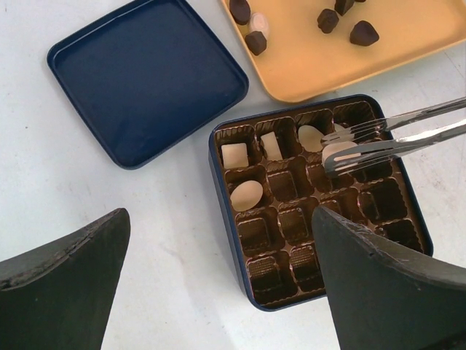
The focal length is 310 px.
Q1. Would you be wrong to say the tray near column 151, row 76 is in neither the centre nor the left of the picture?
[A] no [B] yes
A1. [B]

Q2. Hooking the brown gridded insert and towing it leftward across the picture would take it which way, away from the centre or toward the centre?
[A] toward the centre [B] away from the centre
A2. [A]

